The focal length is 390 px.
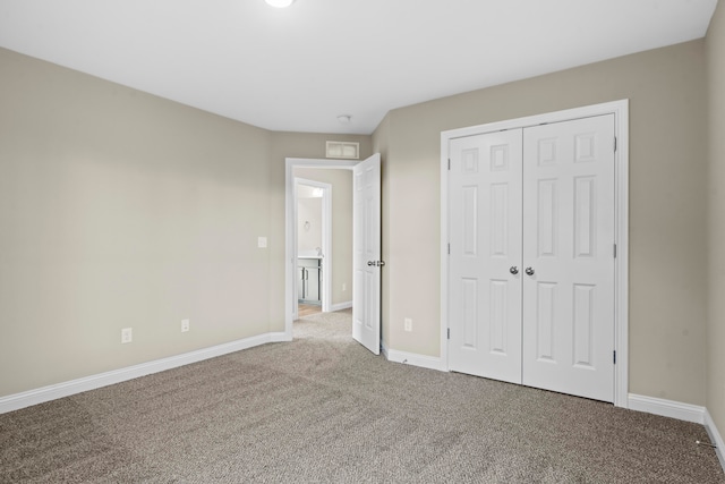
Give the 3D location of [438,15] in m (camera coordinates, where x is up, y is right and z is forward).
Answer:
(1.33, 0.45, 2.29)

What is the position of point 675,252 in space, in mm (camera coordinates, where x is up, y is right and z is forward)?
(-68, 2074, 2592)

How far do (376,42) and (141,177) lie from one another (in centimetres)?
234

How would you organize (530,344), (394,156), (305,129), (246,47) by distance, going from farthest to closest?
(305,129)
(394,156)
(530,344)
(246,47)

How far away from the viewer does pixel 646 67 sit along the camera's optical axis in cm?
270

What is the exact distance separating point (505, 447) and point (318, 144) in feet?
12.1

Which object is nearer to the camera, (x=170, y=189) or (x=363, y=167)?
(x=170, y=189)

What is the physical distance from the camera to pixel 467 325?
345cm

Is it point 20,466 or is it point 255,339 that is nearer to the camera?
point 20,466

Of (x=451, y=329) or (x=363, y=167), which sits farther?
(x=363, y=167)

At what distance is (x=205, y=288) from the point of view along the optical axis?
399 centimetres

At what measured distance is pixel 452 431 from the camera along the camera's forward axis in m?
2.40

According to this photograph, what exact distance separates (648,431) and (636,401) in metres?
0.33

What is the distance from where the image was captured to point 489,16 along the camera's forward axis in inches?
90.4

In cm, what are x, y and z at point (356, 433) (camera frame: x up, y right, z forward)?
(-116, -4, 238)

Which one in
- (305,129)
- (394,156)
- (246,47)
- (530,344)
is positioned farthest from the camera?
(305,129)

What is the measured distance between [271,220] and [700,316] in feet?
13.0

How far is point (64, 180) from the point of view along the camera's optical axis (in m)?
2.97

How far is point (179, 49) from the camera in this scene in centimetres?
268

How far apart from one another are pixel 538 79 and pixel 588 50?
0.45m

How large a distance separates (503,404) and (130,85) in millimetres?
3924

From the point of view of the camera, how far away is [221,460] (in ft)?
6.85

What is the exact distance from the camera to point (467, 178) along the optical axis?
3430 millimetres
